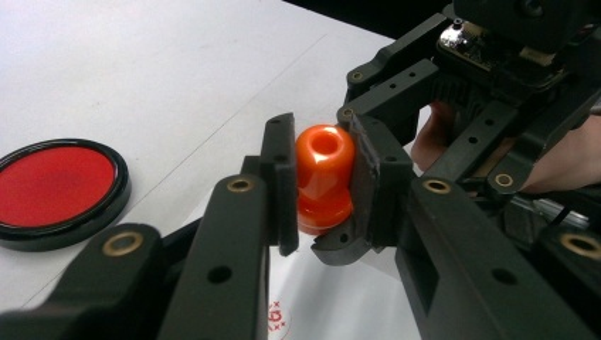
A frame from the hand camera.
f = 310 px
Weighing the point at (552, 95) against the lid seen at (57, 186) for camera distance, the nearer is the point at (552, 95).
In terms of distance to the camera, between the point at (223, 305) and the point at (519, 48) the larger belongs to the point at (519, 48).
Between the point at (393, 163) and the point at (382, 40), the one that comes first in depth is the point at (393, 163).
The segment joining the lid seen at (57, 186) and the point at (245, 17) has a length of 0.306 m.
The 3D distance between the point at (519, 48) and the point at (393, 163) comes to 0.084 m.
